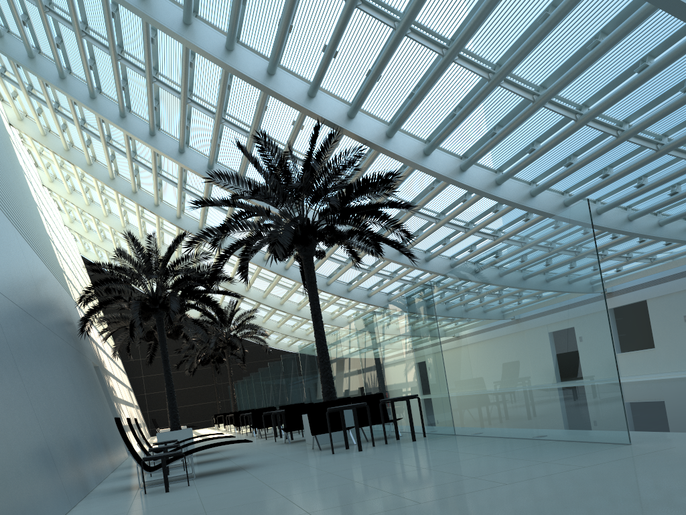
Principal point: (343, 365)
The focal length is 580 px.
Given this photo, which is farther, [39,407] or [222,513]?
[39,407]

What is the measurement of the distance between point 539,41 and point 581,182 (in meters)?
5.23

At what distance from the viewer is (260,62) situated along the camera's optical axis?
40.8ft

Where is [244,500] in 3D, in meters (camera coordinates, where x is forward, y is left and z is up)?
(6.35, 1.07, -1.46)

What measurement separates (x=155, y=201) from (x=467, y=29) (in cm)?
1645

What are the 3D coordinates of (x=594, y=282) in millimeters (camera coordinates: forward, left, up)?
(6300, -2713, 901)

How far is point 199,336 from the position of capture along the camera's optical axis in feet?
103

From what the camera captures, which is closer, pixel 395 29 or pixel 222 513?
pixel 222 513

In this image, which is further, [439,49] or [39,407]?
[439,49]

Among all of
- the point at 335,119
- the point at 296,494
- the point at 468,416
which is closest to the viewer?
the point at 296,494

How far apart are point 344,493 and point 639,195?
37.4ft

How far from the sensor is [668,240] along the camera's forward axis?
15.4 meters

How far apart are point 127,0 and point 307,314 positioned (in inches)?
791

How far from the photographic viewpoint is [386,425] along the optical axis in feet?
41.2

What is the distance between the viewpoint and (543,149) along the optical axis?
477 inches

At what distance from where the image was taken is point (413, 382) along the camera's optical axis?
11.3 m

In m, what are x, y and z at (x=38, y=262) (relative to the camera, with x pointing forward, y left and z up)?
(14.63, 7.63, 2.60)

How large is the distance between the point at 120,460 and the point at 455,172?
37.7ft

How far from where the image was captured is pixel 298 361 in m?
20.5

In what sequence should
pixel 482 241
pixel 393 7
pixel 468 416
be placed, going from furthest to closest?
pixel 482 241 > pixel 393 7 > pixel 468 416

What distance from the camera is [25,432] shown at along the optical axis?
273 inches

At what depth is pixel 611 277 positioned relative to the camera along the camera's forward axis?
68.1ft

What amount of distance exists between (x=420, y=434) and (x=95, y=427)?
297 inches
